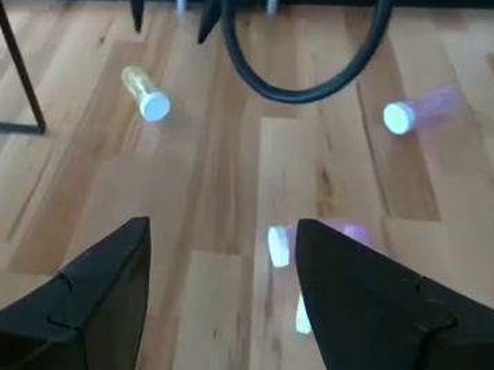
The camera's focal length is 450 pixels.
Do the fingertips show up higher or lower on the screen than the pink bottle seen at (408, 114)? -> The fingertips are lower in the photo.
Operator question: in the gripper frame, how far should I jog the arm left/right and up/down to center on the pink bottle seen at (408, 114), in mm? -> The gripper should go 165 millimetres to the right and 32 millimetres down.
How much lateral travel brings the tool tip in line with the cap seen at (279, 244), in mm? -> About 47 millimetres to the right.
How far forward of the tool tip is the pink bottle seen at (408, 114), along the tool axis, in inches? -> It's 10.2 inches.
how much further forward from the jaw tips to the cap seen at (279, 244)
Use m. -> About 0.161 metres along the axis.
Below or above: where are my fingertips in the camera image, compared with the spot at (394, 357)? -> In the camera image, the fingertips are above the spot at (394, 357).
